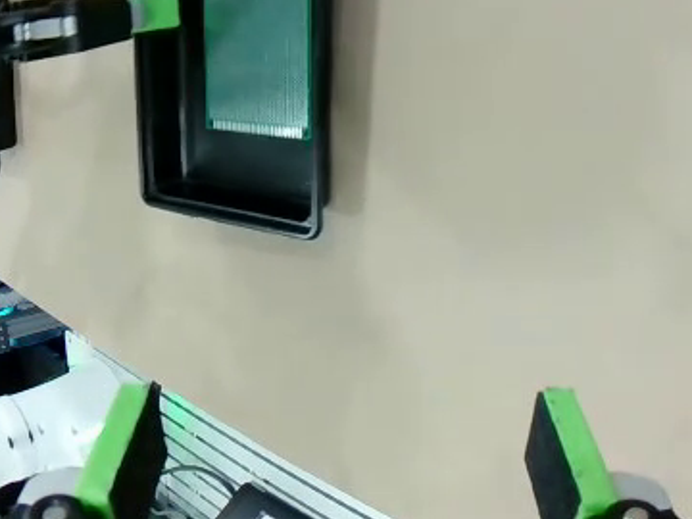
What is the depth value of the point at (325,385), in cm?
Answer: Roughly 42.4 cm.
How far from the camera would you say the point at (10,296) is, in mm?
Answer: It's 1926 mm away.
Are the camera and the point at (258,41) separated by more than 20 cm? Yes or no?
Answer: yes
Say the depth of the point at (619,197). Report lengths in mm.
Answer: Roughly 278 mm.
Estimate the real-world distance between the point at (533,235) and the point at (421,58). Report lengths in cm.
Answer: Close to 10.4 cm.
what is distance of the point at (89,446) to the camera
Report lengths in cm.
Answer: That's 84.1 cm.
